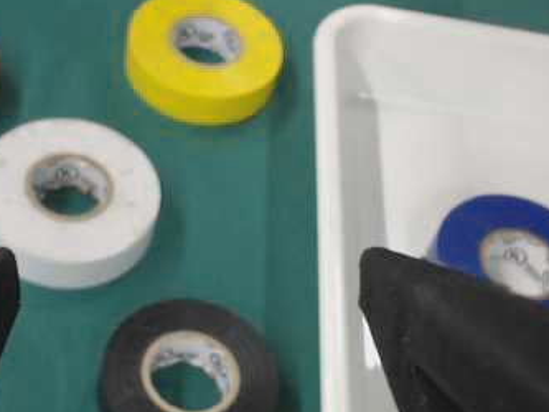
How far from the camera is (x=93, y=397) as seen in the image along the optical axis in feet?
1.264

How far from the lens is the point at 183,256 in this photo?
0.435 metres

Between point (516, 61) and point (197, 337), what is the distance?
0.714 ft

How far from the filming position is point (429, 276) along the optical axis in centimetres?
13.4

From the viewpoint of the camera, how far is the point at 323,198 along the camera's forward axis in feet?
1.379

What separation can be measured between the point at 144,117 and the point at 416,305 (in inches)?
14.10

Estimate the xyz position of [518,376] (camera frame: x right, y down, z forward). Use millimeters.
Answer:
(22, 16, 99)

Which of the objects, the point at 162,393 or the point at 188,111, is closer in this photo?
the point at 162,393

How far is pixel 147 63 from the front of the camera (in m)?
0.474

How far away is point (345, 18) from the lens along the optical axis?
48.7cm

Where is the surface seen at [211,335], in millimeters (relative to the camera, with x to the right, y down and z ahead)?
(-23, 48, 395)

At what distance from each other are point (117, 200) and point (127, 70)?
91 millimetres

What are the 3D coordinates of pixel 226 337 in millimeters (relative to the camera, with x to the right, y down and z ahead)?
(-18, 49, 396)

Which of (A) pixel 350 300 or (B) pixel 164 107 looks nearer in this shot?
(A) pixel 350 300

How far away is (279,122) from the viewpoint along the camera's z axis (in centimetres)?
49.5

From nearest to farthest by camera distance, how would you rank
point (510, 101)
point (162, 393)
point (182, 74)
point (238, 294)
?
point (162, 393)
point (238, 294)
point (182, 74)
point (510, 101)

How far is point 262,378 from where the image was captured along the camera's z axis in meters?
0.387

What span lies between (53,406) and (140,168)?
0.107 m

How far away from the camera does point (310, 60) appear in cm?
52.7

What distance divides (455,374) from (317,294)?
0.322m

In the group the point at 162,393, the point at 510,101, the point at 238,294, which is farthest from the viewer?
the point at 510,101

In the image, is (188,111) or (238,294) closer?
(238,294)

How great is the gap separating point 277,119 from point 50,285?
0.143 m
